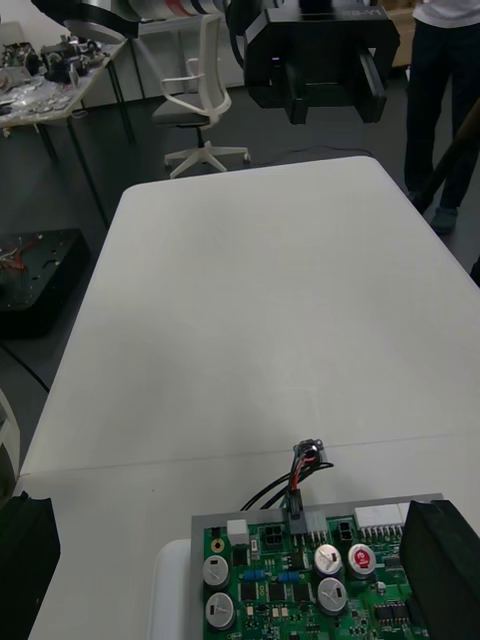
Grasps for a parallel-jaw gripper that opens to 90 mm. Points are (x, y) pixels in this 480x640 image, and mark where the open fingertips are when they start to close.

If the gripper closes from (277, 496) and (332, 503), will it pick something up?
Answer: Yes

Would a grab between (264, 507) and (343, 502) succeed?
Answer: Yes

